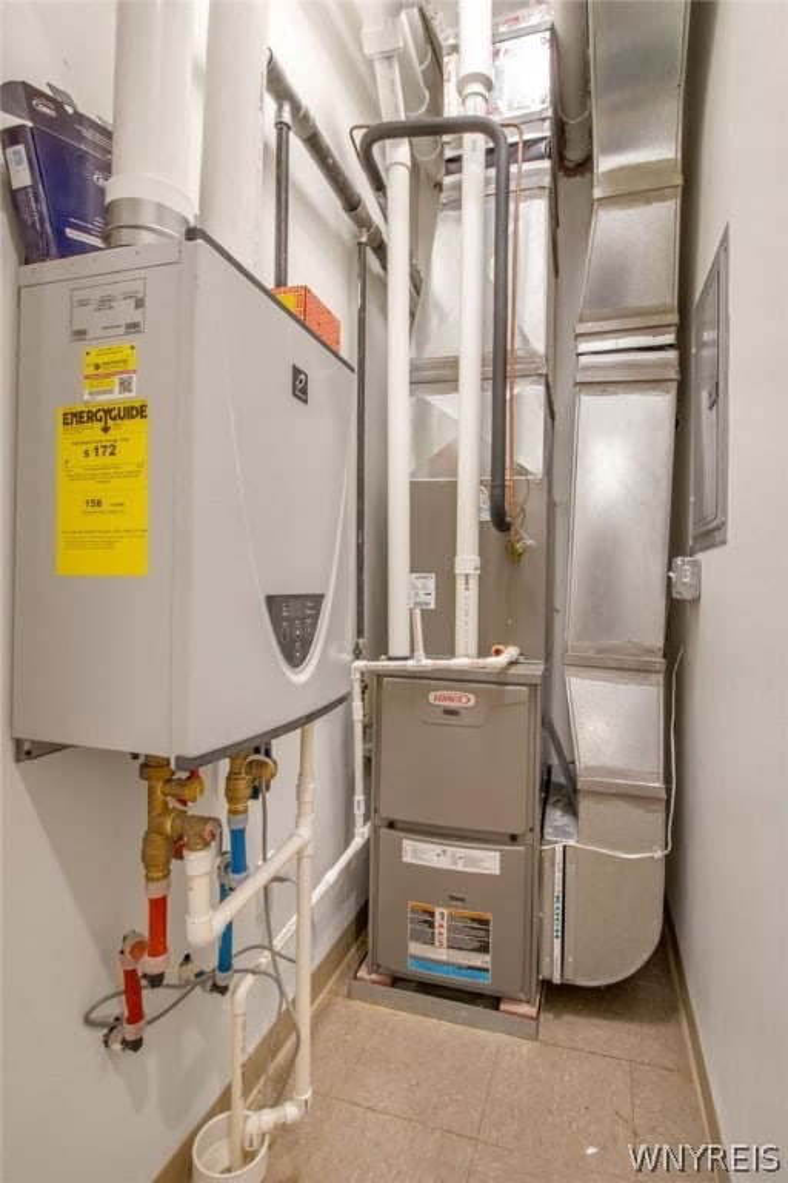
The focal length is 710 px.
quick check: the tankless water heater or the black hose closer to cam?
It's the tankless water heater.
Determine whether the electrical wire located at [671, 798] or the spot at [51, 607] is closer to the camera.
That's the spot at [51, 607].
depth of the metal conduit pipe located at [359, 447] relative to the spot at [46, 686], how much more
Measure in feet. A rough figure will do.
3 feet farther.
Depth estimate for the white pvc pipe located at [396, 339], please. Measure in feet. A rough figure will do.
The camera is 5 feet from the white pvc pipe located at [396, 339].
In this picture, how far from the camera is the spot at [53, 800]? Measure in feet. A rough figure will do.
3 feet from the camera.
The spot at [597, 535] closer than 2 feet to the lens? True or false?
false
